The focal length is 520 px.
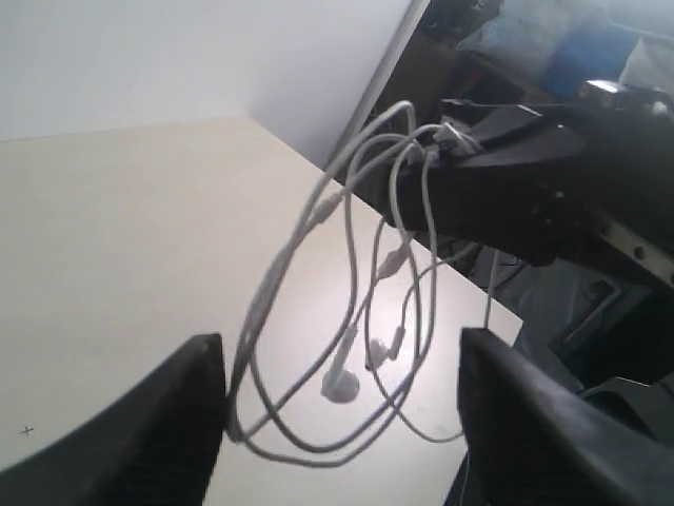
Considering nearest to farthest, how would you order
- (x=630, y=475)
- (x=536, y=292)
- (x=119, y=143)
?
(x=630, y=475), (x=119, y=143), (x=536, y=292)

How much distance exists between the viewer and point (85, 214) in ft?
2.125

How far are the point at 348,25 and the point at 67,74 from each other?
69.3 cm

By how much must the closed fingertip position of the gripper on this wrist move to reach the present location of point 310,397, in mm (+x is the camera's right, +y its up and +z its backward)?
(-29, -155, -456)

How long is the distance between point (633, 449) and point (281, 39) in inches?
41.86

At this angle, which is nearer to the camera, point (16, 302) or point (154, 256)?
point (16, 302)

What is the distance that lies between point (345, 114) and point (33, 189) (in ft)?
3.333

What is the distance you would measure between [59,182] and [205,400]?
0.666 meters

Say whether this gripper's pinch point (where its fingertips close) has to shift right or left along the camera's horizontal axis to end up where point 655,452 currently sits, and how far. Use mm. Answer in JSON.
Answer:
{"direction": "right", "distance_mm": 41}

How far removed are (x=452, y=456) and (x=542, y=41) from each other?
307.2cm

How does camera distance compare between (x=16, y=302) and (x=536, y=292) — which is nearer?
(x=16, y=302)

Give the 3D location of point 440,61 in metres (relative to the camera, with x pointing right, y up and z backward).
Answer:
(0.696, 1.103, -3.437)

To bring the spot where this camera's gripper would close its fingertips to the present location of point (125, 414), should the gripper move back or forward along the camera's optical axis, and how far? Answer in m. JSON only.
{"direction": "back", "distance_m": 0.037}

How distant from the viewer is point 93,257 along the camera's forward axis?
0.598m

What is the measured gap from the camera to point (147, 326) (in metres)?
0.554

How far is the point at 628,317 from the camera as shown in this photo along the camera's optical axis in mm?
1429

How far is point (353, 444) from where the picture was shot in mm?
553

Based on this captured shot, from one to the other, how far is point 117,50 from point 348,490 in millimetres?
646

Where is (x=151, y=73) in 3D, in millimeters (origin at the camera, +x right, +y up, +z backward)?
(-290, 245, -823)

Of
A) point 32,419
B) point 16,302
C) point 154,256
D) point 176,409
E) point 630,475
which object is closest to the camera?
point 630,475

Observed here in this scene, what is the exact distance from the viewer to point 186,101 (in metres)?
0.934

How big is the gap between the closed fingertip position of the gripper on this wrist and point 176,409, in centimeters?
4.2

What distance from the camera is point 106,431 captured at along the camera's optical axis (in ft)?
0.253

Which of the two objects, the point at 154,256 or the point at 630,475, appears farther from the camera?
the point at 154,256

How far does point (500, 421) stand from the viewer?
94 mm

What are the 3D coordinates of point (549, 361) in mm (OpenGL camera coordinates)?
(867, -535, -2119)

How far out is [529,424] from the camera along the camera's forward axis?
0.082 metres
